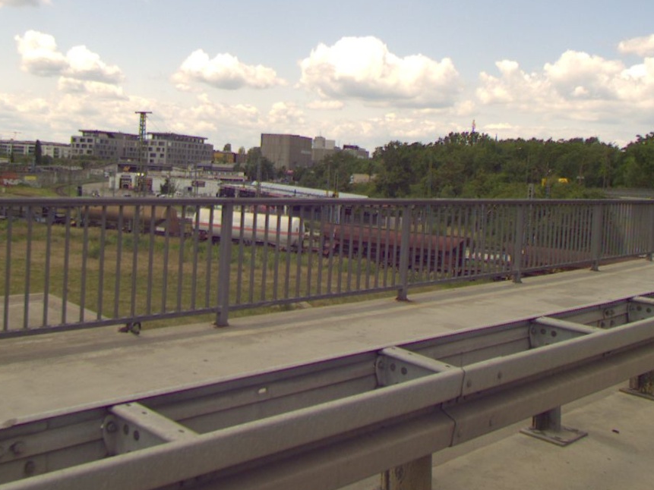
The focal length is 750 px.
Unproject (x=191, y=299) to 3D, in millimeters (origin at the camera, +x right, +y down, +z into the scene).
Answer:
(-9255, 3580, 50848)

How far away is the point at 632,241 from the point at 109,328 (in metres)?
35.0

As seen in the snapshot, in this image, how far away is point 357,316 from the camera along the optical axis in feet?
162

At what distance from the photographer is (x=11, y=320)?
4244cm

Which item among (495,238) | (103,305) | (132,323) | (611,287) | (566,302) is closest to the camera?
(566,302)

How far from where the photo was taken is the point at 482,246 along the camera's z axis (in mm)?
8820

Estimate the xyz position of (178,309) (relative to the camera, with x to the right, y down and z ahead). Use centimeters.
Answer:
(-937, 386, 4707)

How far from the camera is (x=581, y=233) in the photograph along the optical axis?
10760mm

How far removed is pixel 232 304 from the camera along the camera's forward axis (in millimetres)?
50464

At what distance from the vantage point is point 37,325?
39983 mm

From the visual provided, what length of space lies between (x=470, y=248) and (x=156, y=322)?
36705mm

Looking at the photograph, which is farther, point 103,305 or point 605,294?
point 103,305

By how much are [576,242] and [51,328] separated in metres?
37.1

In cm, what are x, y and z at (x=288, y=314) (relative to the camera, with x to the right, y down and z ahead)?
(-257, 423, 4846)

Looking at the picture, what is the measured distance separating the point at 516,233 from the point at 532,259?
52cm

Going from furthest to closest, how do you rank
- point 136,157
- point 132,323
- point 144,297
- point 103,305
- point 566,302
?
1. point 136,157
2. point 144,297
3. point 103,305
4. point 132,323
5. point 566,302

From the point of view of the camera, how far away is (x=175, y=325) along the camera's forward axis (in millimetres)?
43045

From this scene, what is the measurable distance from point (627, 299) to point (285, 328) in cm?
3612

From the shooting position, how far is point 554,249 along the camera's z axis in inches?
398

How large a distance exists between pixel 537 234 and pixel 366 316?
3997 centimetres

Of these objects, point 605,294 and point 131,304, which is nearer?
point 605,294

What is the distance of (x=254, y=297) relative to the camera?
2096 inches

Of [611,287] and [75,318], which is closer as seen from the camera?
[611,287]
